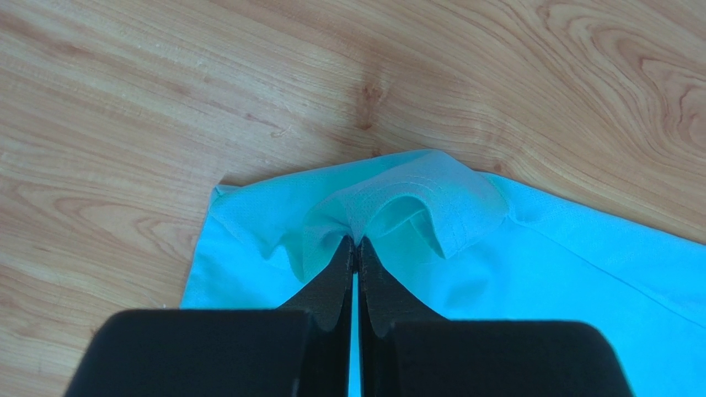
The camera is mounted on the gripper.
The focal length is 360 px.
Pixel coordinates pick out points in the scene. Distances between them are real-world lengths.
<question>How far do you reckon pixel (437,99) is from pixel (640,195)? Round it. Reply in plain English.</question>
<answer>It comes to 0.16 m.</answer>
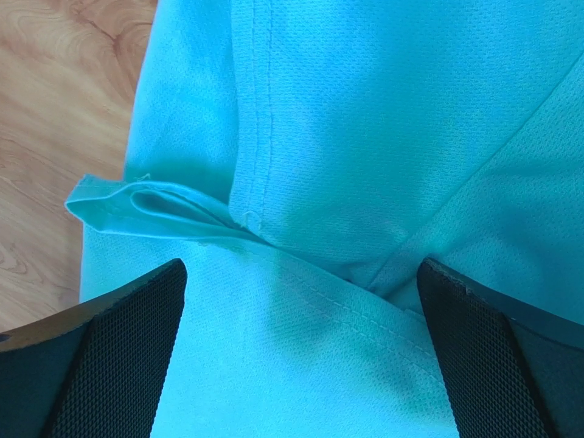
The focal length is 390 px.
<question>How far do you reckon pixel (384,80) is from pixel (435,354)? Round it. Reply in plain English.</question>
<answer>It comes to 0.10 m.</answer>
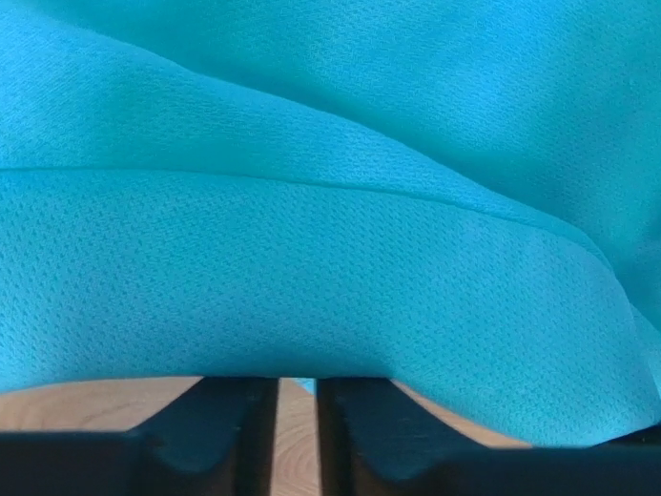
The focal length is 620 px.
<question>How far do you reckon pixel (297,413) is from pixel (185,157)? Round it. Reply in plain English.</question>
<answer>It comes to 0.09 m.</answer>
